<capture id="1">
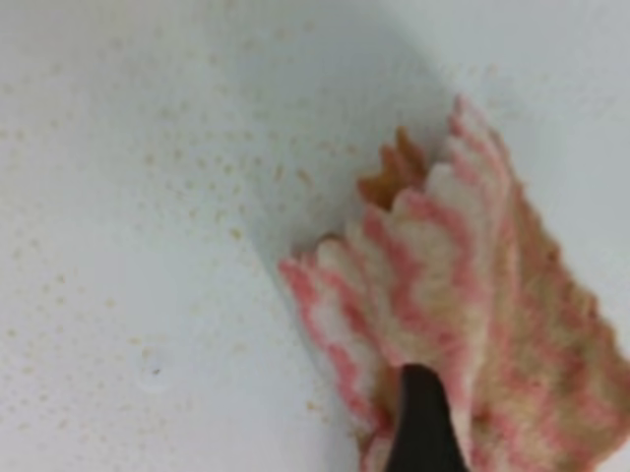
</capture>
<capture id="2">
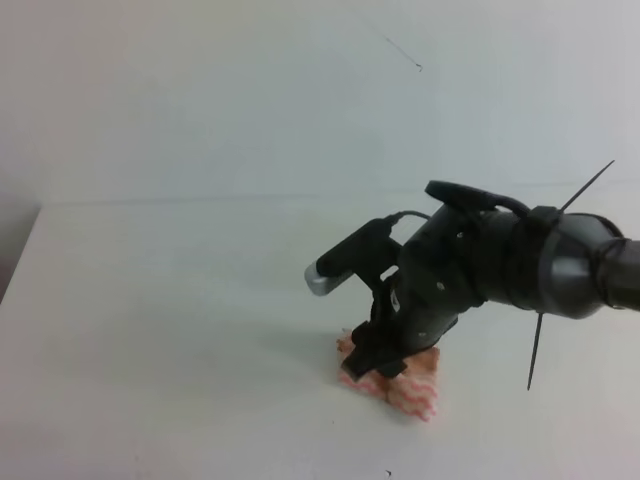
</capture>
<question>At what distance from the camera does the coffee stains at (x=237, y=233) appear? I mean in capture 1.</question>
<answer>15.5 cm</answer>
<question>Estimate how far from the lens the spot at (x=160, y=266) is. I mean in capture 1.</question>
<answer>15.4 cm</answer>
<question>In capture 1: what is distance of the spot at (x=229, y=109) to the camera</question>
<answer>15.0 cm</answer>
